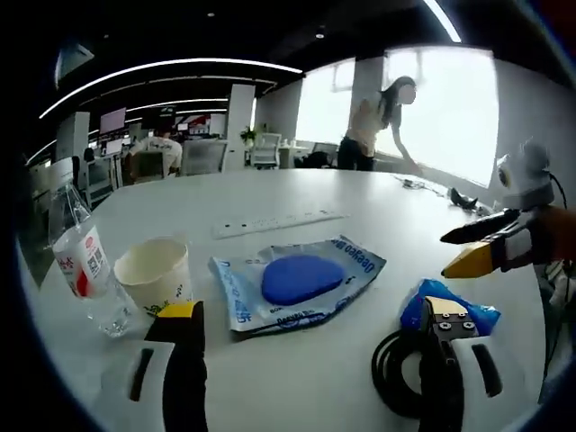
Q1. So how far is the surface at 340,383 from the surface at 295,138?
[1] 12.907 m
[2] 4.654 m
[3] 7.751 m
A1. 2

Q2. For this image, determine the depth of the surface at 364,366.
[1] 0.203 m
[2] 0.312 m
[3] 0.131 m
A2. 3

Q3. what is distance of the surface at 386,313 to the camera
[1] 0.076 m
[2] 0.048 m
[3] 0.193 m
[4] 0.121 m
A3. 3

